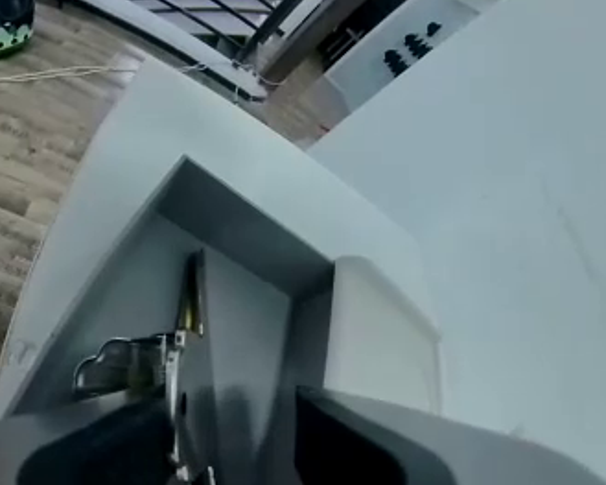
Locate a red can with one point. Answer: There isn't a red can in this view.
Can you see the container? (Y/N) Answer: Y.
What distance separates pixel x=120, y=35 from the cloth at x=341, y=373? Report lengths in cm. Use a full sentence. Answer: I can't see the cloth here.
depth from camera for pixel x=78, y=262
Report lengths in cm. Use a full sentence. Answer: From the viewpoint of this photo, pixel x=78, y=262 is 12.1 cm away.
